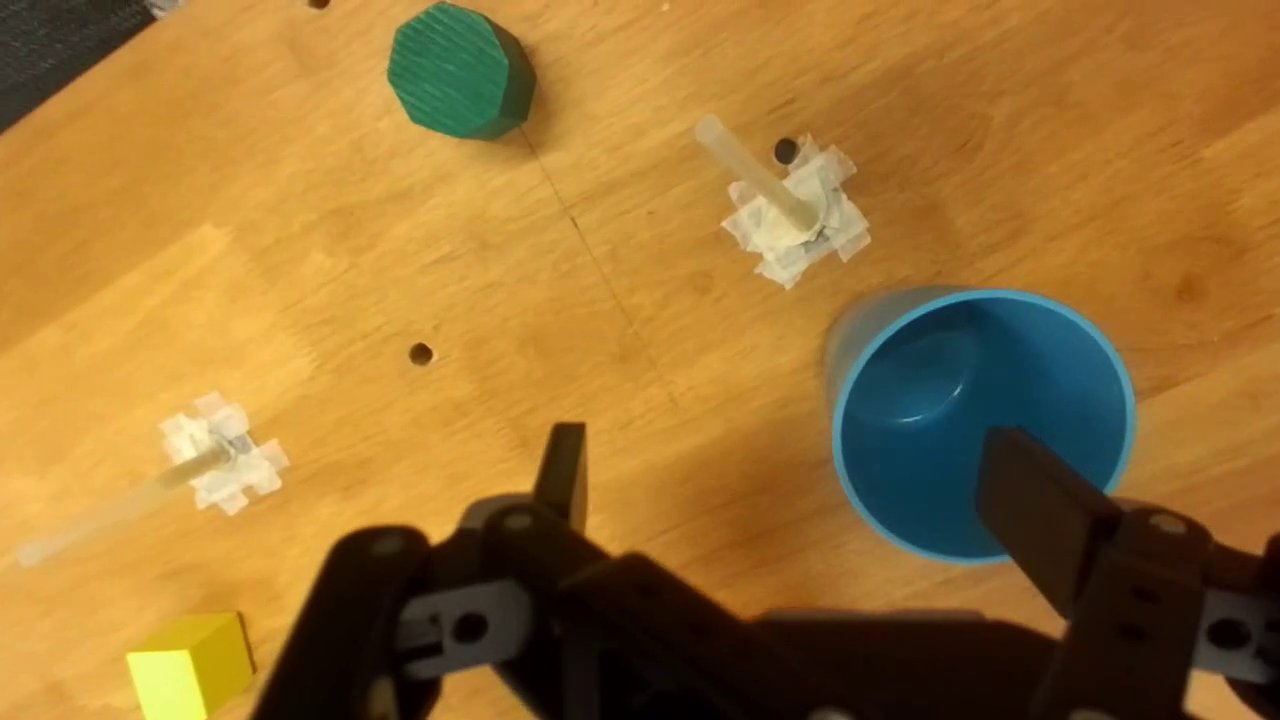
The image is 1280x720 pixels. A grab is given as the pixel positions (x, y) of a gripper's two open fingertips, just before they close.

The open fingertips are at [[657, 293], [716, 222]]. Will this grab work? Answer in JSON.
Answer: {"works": false, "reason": "misses"}

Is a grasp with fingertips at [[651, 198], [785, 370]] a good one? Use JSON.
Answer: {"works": false, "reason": "misses"}

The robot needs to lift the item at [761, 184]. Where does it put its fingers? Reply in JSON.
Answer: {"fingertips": [[705, 216], [790, 123]]}

